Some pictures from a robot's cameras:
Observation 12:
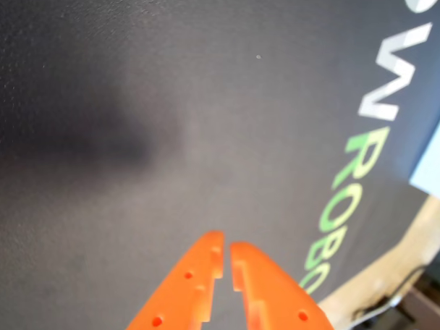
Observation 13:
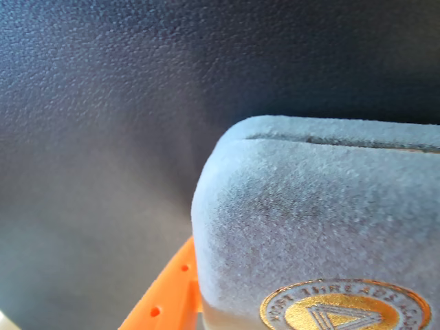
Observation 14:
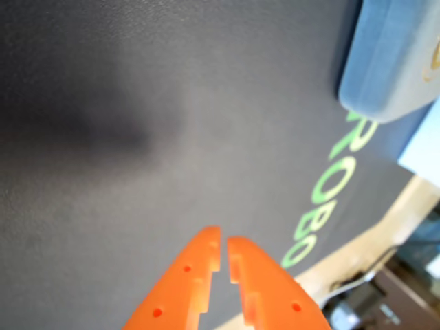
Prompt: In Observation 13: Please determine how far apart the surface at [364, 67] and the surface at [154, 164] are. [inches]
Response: Approx. 3.9 in

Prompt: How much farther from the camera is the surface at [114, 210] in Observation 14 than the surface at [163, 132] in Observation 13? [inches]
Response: 2.0 in

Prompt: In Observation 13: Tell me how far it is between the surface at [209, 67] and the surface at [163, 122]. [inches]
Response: Approx. 1.3 in

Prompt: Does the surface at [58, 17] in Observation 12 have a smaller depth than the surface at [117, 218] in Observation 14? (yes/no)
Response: Yes

